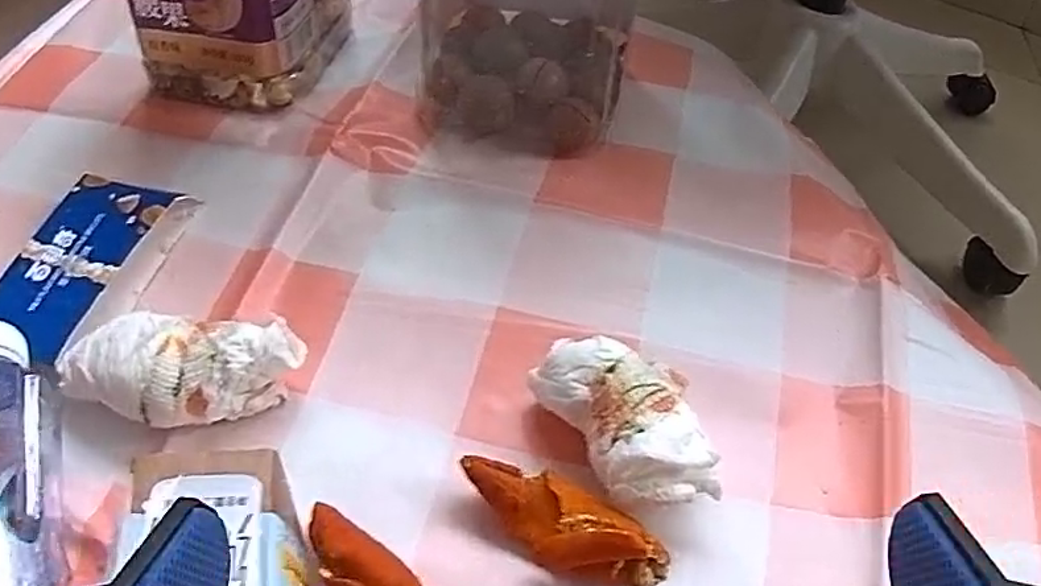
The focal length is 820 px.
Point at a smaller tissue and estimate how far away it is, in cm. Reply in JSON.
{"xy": [647, 446], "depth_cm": 24.2}
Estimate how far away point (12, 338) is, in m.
0.243
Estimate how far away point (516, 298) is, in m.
0.315
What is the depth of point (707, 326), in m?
0.314
